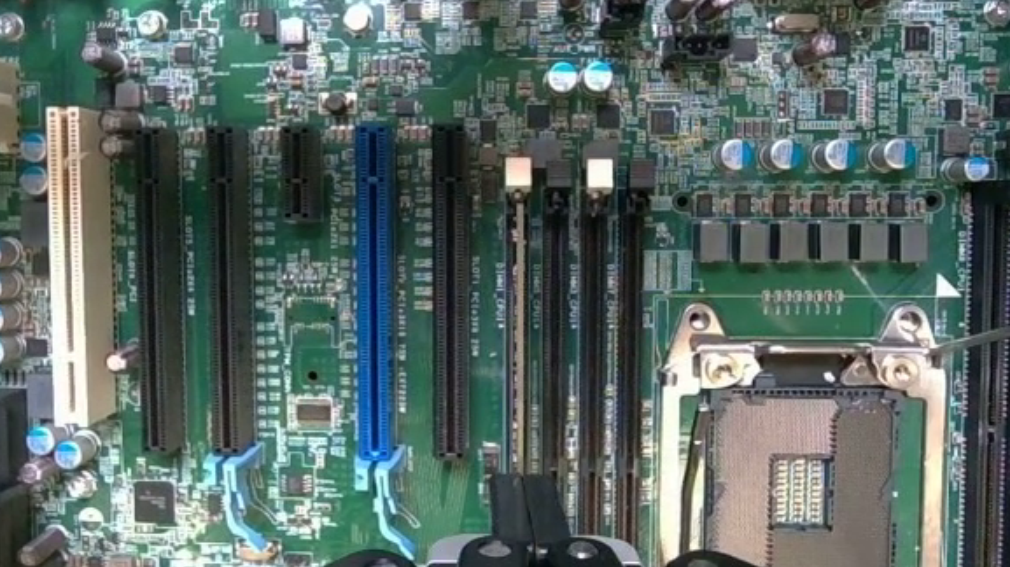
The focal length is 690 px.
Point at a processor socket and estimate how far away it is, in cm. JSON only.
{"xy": [804, 485], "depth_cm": 18.8}
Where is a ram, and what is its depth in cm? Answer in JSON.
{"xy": [519, 336], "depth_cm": 18.5}
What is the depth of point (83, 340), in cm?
18.3
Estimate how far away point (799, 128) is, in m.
0.185
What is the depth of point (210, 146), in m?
0.186
